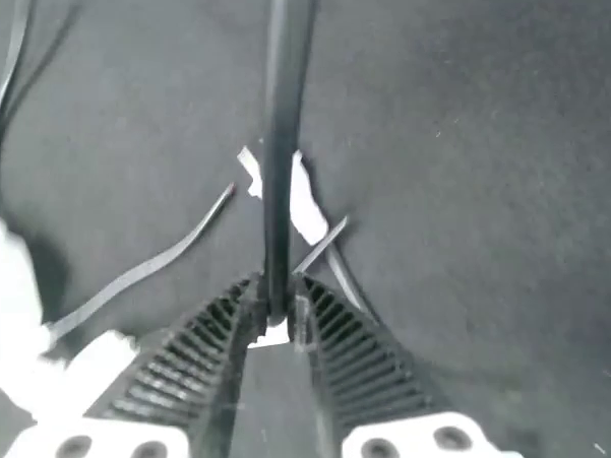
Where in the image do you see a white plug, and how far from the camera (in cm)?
[308, 213], 20.6 cm

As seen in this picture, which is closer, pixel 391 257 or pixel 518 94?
pixel 518 94

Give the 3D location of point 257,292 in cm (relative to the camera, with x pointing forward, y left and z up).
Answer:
(11.8, 1.2, -1.6)

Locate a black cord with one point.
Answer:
(282, 109)

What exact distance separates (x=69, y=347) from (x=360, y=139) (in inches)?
7.68

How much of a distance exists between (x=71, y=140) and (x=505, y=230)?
0.207 meters

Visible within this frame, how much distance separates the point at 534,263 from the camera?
0.632 feet

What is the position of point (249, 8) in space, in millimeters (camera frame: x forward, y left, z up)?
(196, 24, 94)

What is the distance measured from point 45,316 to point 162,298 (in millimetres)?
74

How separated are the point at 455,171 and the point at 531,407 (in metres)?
0.110

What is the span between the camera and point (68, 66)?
22.1 centimetres

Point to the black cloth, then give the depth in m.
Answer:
[473, 139], 0.188 m

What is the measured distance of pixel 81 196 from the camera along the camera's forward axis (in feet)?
0.771

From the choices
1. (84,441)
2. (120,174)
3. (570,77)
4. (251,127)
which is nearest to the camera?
(84,441)

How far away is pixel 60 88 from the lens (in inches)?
8.85

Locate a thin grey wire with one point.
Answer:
(148, 266)

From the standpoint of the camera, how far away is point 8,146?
239 millimetres

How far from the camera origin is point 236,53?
0.661 ft

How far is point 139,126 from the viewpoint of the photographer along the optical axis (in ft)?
0.719

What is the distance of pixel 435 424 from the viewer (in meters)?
0.076

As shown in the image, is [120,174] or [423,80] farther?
[120,174]
